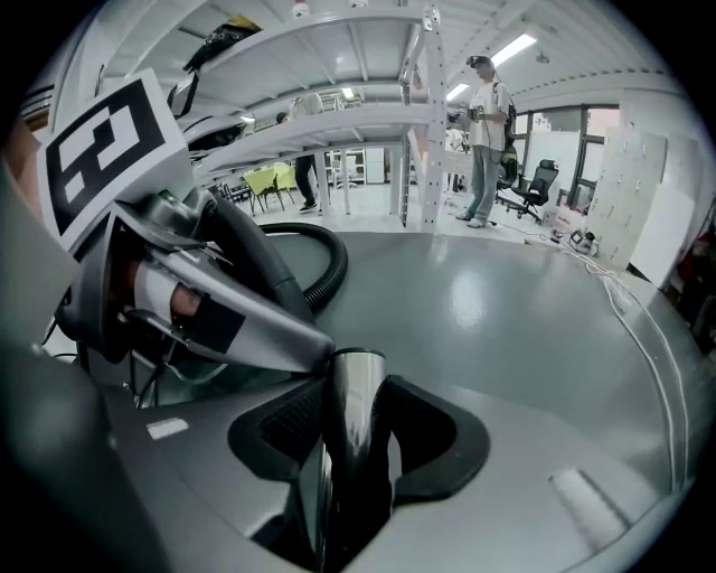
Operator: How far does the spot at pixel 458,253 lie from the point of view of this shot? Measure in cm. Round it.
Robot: 40
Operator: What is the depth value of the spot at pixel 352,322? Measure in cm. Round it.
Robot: 26
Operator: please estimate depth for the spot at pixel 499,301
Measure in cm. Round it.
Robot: 26
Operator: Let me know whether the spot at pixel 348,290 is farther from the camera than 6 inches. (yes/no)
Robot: yes
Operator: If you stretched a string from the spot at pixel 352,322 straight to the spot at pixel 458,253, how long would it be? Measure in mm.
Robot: 339
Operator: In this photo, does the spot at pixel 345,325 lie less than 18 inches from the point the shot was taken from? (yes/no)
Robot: yes
